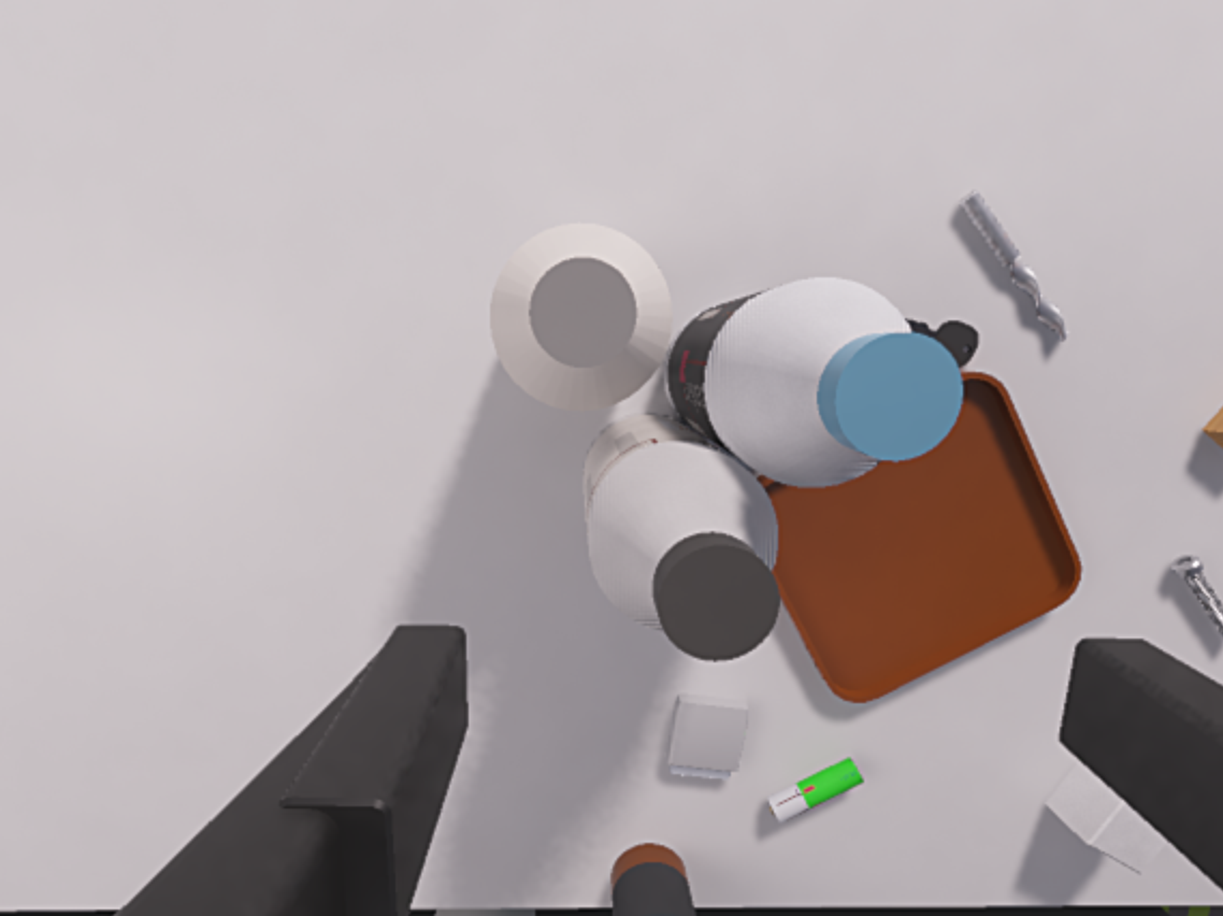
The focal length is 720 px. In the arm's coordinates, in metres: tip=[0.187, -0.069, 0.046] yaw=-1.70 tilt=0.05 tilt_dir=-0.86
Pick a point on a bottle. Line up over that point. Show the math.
Bottle: at (667, 508)
Going straight down, the gripper lands at: (698, 568)
Gap right in the picture ≈ -0.004 m
Gap up in the picture ≈ 0.007 m
Picture right, in the arm's axes = (cos(yaw), sin(yaw)) = (cos(-1.70), sin(-1.70)) = (-0.129, -0.992)
Picture up, in the arm's axes = (-sin(yaw), cos(yaw)) = (0.992, -0.129)
Move = gap right × picture right + gap up × picture up = -0.004 × (-0.129, -0.992) + 0.007 × (0.992, -0.129) = (0.007, 0.003) m
Goal = tip + move = (0.187, -0.069) + (0.007, 0.003) = (0.194, -0.066) m
Length of the move = √(0.007² + 0.003²) = 0.008 m
Lined up before the move (within 0.02 m)? 0.008 < 0.02, so yes
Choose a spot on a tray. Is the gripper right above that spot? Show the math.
Tray: at (923, 551)
Going straight down, the gripper lands at: (698, 568)
Gap right in the picture ≈ 0.148 m
Gap up in the picture ≈ -0.047 m, after correcting for the viewing angle (in raw pixels, the point is above the landing spot)
Picture right, in the arm's axes = (cos(yaw), sin(yaw)) = (cos(-1.70), sin(-1.70)) = (-0.129, -0.992)
Picture up, in the arm's axes = (-sin(yaw), cos(yaw)) = (0.992, -0.129)
Move = gap right × picture right + gap up × picture up = 0.148 × (-0.129, -0.992) + (-0.047) × (0.992, -0.129) = (-0.066, -0.141) m
Goal = tip + move = (0.187, -0.069) + (-0.066, -0.141) = (0.121, -0.210) m
Length of the move = √((-0.066)² + (-0.141)²) = 0.156 m
Lined up (within 0.02 m)? 0.156 ≥ 0.02, so no
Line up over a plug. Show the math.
Plug: at (706, 736)
Going straight down, the gripper lands at: (698, 568)
Gap right in the picture ≈ 0.041 m
Gap up in the picture ≈ -0.147 m
Picture right, in the arm's axes = (cos(yaw), sin(yaw)) = (cos(-1.70), sin(-1.70)) = (-0.129, -0.992)
Picture up, in the arm's axes = (-sin(yaw), cos(yaw)) = (0.992, -0.129)
Move = gap right × picture right + gap up × picture up = 0.041 × (-0.129, -0.992) + (-0.147) × (0.992, -0.129) = (-0.151, -0.022) m
Goal = tip + move = (0.187, -0.069) + (-0.151, -0.022) = (0.036, -0.091) m
Length of the move = √((-0.151)² + (-0.022)²) = 0.153 m
Lined up before the move (within 0.02 m)? 0.153 ≥ 0.02, so no
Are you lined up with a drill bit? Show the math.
Drill bit: at (1011, 259)
Going straight down, the gripper lands at: (698, 568)
Gap right in the picture ≈ 0.171 m
Gap up in the picture ≈ 0.096 m
Picture right, in the arm's axes = (cos(yaw), sin(yaw)) = (cos(-1.70), sin(-1.70)) = (-0.129, -0.992)
Picture up, in the arm's axes = (-sin(yaw), cos(yaw)) = (0.992, -0.129)
Move = gap right × picture right + gap up × picture up = 0.171 × (-0.129, -0.992) + 0.096 × (0.992, -0.129) = (0.073, -0.182) m
Goal = tip + move = (0.187, -0.069) + (0.073, -0.182) = (0.260, -0.251) m
Length of the move = √(0.073² + (-0.182)²) = 0.196 m
Lined up (within 0.02 m)? 0.196 ≥ 0.02, so no
